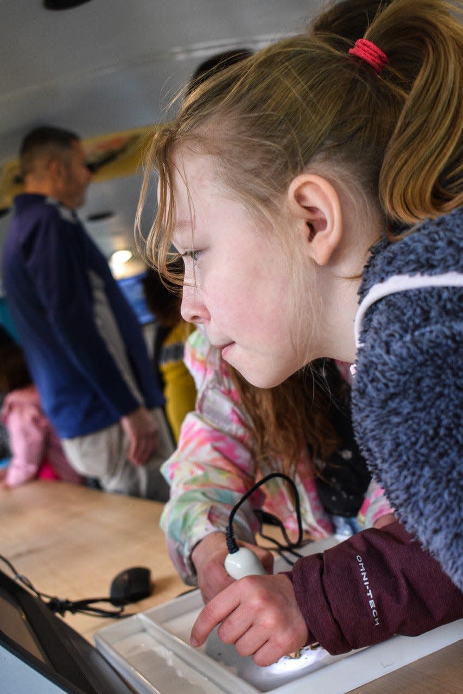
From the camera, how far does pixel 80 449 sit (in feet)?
6.72

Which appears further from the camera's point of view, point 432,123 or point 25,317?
point 25,317

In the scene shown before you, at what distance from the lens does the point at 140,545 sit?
1150 mm

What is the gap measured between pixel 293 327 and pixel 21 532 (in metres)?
1.12

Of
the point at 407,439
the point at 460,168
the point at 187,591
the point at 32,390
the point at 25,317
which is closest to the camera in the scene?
the point at 407,439

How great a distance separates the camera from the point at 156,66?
105 inches

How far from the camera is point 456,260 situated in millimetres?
421

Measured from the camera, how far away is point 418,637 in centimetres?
55

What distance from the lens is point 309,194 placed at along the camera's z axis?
1.79 feet

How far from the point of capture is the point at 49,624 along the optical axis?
0.65m

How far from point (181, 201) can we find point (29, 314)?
4.78 feet

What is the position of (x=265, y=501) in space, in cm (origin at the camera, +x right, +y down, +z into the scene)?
(5, 22, 94)

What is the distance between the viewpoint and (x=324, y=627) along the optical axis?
530mm

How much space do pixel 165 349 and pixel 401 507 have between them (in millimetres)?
2169

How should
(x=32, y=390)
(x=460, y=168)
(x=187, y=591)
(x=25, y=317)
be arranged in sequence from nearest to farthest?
(x=460, y=168) < (x=187, y=591) < (x=25, y=317) < (x=32, y=390)

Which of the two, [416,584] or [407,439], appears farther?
[416,584]

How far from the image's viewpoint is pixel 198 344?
93 centimetres

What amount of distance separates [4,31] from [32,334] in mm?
827

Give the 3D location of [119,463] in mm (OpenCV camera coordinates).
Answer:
(-345, 360, 2072)

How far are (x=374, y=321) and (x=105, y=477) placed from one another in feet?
5.75

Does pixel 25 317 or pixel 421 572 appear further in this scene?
pixel 25 317

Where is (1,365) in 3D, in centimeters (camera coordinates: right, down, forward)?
(-106, 9, 309)

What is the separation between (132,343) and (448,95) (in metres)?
1.71
